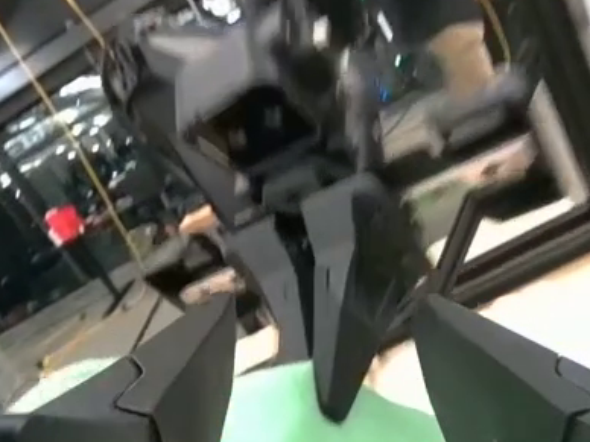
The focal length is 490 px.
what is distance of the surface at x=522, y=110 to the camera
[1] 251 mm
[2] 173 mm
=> 2
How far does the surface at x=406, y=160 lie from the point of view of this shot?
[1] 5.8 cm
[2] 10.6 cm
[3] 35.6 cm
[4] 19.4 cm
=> 4
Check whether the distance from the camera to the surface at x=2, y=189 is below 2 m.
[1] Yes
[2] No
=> 2
